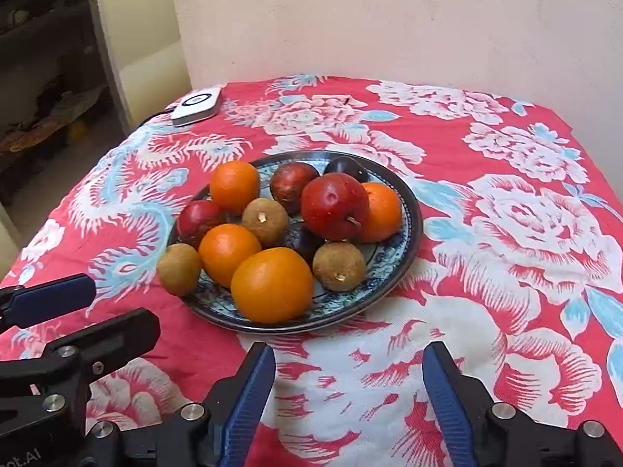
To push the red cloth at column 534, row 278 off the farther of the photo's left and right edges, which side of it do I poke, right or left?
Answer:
Right
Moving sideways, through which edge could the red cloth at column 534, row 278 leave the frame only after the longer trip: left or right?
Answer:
Left
